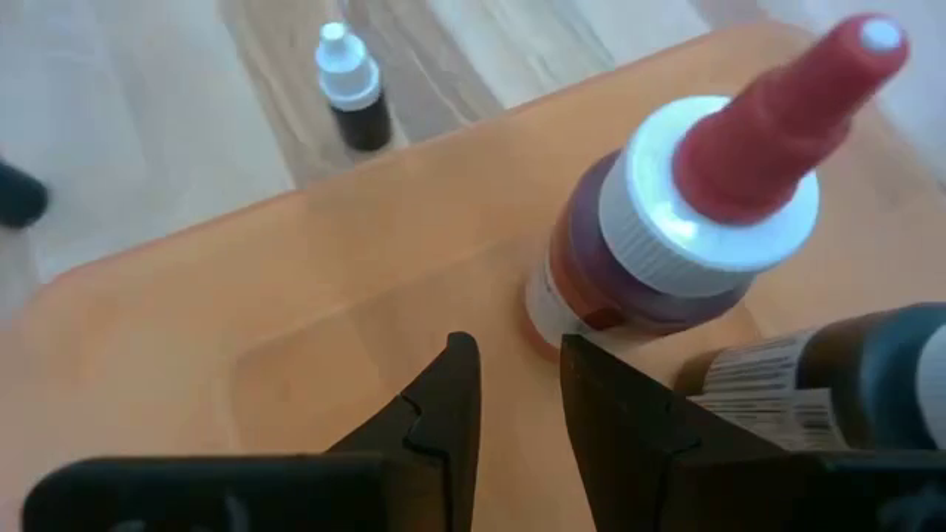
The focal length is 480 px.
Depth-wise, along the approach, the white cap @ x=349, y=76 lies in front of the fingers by 2.1 in.
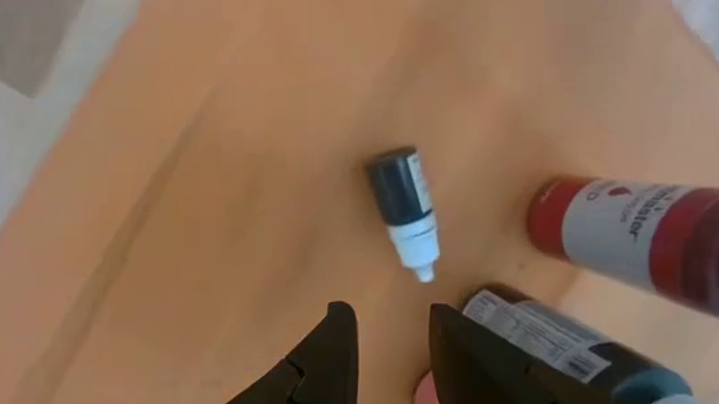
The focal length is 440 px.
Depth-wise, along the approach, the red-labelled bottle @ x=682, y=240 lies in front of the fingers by 0.5 in.
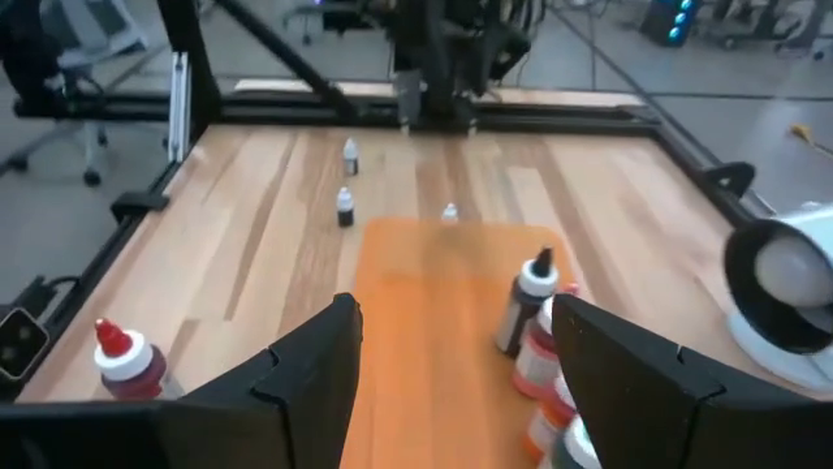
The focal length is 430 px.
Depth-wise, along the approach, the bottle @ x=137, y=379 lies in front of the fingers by 4.4 in.
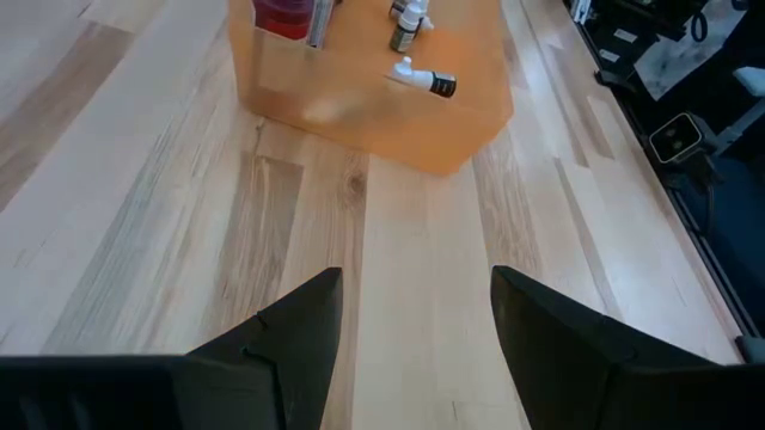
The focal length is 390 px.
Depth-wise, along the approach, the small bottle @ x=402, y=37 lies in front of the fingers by 12.3 in.
